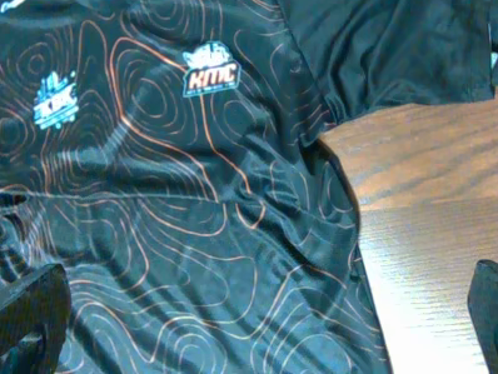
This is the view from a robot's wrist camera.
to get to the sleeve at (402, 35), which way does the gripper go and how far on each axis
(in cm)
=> right: 12.2, up: 1.0, forward: 30.7
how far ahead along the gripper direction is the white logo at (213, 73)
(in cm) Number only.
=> 36.3
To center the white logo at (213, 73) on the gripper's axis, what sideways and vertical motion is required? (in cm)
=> left: 6.0, down: 3.9
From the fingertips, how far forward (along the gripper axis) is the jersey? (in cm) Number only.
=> 37.7
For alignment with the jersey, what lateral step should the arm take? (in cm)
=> left: 15.6
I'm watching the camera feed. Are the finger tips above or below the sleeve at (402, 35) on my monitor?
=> below
